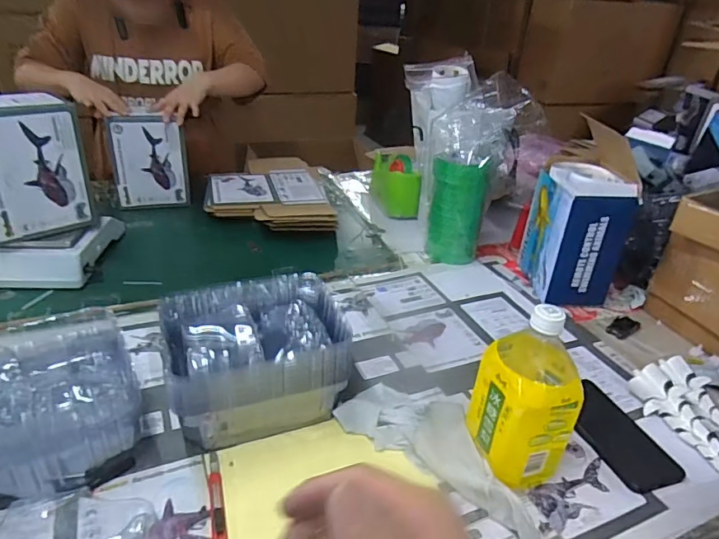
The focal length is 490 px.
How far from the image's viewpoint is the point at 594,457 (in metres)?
0.576

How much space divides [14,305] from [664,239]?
106.0 centimetres

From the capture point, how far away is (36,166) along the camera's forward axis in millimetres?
753

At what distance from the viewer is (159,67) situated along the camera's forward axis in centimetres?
119.6

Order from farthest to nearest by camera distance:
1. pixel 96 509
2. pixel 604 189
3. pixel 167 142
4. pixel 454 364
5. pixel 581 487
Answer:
pixel 167 142 > pixel 604 189 > pixel 454 364 > pixel 581 487 > pixel 96 509

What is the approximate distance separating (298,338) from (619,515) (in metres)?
0.394

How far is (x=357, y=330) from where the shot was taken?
0.761 metres

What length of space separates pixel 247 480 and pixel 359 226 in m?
0.680

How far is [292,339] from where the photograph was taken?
58.7cm

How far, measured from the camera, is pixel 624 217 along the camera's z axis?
78.1 cm

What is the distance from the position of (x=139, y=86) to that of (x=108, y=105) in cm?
21.2

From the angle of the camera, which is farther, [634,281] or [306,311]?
[634,281]

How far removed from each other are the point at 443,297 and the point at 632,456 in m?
0.374

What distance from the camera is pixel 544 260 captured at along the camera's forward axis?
86.1 cm

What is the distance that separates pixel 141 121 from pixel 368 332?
0.669 m

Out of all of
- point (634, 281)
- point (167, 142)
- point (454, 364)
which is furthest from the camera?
point (167, 142)

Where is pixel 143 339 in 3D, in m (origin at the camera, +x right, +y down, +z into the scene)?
(-0.309, 0.101, 0.699)

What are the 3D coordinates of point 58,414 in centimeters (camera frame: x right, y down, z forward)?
(-29.4, 14.2, 47.8)

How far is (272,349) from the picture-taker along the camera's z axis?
58.9cm

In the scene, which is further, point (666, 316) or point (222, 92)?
point (222, 92)

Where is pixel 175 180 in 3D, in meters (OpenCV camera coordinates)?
(-0.413, -0.199, 1.098)

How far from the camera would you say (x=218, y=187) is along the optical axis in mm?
1164

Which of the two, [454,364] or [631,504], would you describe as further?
[454,364]
